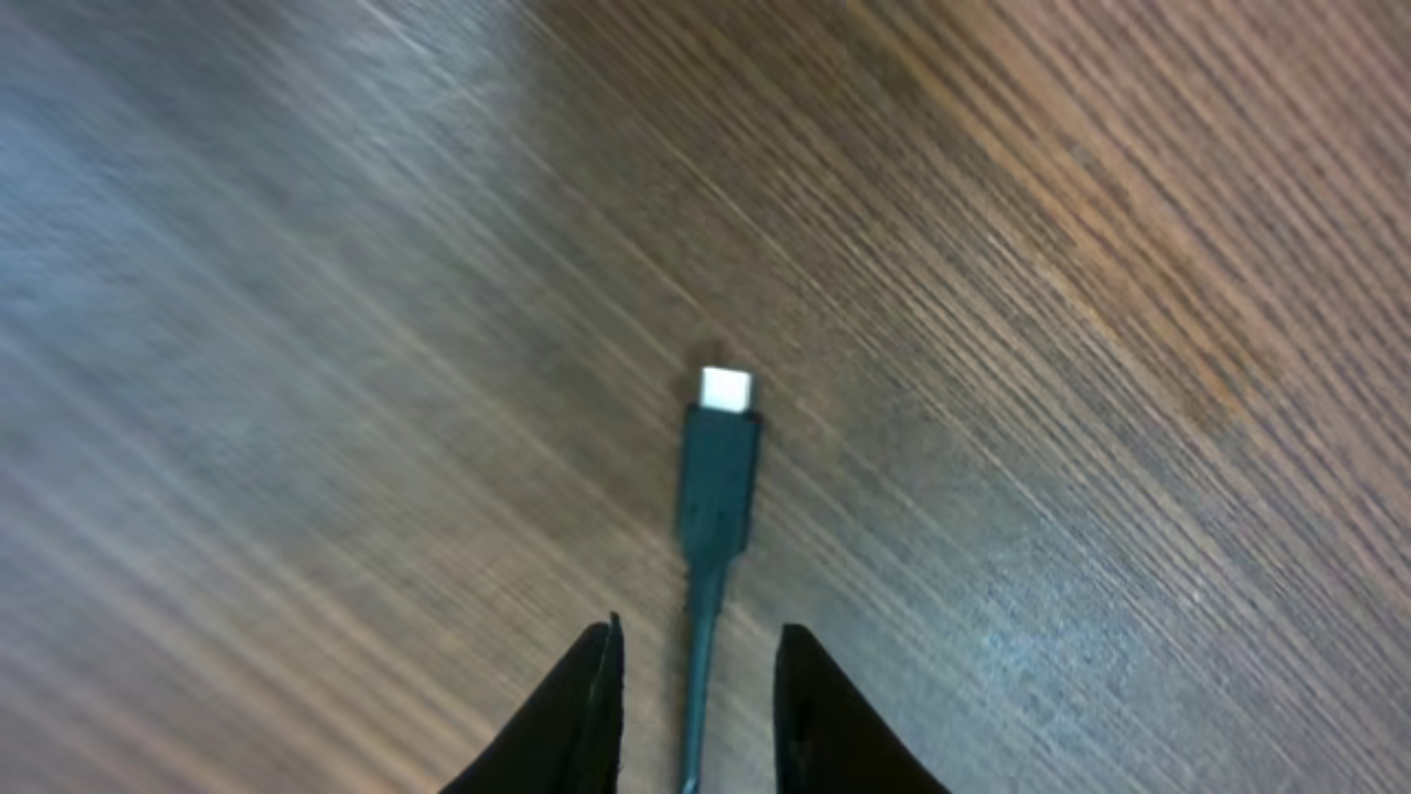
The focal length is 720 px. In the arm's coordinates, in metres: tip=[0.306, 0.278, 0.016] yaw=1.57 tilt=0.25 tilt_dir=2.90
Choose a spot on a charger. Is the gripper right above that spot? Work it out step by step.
Charger: at (717, 475)
Where the gripper would land: (689, 573)
Offset right in the image: about 0.004 m
Offset up in the image: about 0.018 m
Image right, in the arm's axes = (cos(yaw), sin(yaw)) = (cos(1.57), sin(1.57)) = (0.001, 1.000)
Image up, in the arm's axes = (-sin(yaw), cos(yaw)) = (-1.000, 0.001)
Move = offset right * image right + offset up * image up = 0.004 * (0.001, 1.000) + 0.018 * (-1.000, 0.001) = (-0.018, 0.004) m
Target = tip + move = (0.306, 0.278) + (-0.018, 0.004) = (0.288, 0.282) m
Distance to move = sqrt((-0.018)^2 + 0.004^2) = 0.018 m
Lined up (within 0.02 m)? 0.018 < 0.02, so yes
